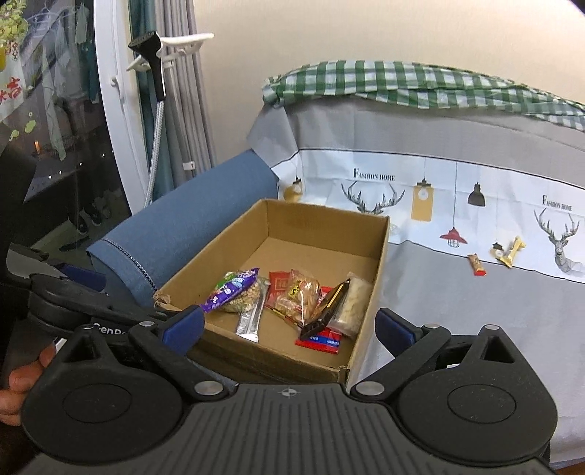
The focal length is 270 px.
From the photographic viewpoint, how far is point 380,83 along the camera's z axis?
25.90 inches

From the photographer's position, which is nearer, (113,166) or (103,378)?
(103,378)

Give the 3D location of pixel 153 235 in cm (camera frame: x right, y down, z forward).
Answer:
(-24.9, -1.7, 45.5)

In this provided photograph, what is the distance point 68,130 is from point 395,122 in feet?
5.277

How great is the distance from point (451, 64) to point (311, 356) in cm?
92.8

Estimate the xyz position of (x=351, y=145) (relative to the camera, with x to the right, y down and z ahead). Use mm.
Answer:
(182, -296, 768)

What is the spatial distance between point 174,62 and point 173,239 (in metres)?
0.717

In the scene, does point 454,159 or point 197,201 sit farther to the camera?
point 454,159

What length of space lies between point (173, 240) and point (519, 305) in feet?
2.312

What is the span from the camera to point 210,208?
56.4 cm

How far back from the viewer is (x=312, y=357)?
0.372m

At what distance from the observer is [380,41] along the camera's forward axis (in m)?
0.694

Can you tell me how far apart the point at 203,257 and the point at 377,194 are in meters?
0.547

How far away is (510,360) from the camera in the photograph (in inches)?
2.39

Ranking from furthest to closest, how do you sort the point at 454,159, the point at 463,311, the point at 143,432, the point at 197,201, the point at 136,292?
the point at 454,159, the point at 197,201, the point at 463,311, the point at 136,292, the point at 143,432

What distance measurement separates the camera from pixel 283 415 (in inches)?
1.90

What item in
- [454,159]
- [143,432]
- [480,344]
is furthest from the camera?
[454,159]

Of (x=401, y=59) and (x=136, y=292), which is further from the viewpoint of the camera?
(x=401, y=59)

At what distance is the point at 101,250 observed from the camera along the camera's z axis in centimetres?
40.2

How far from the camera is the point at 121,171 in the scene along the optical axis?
1.046 metres

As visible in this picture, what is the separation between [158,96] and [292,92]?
45.1 cm

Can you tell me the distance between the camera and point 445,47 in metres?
0.607

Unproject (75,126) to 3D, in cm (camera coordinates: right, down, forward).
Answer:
(-119.2, -65.2, 105.8)
